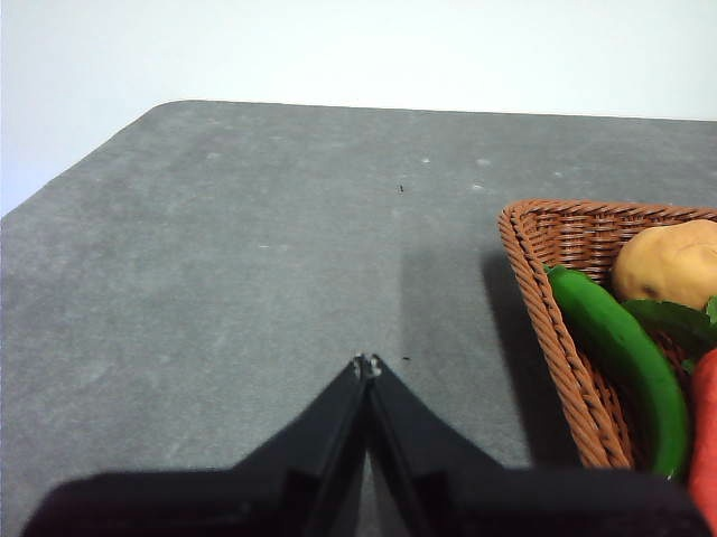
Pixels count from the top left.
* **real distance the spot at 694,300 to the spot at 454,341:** 5 inches
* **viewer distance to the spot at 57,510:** 2 inches
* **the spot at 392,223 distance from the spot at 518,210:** 5 inches
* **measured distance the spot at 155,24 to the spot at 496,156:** 19 inches
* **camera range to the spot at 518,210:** 13 inches
